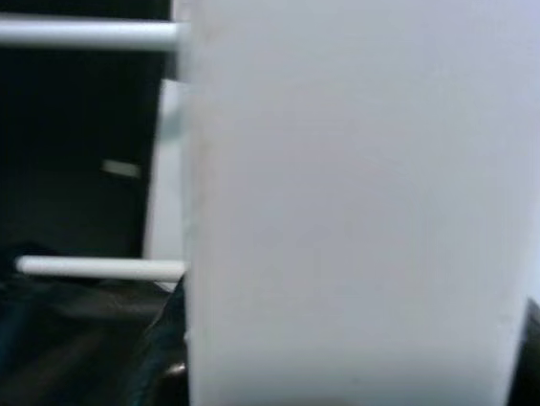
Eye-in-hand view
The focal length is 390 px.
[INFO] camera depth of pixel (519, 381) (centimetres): 6
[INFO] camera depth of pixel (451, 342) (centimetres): 6
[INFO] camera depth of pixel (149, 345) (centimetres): 6
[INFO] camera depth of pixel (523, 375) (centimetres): 6
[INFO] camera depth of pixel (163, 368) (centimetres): 6
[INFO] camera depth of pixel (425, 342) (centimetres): 6
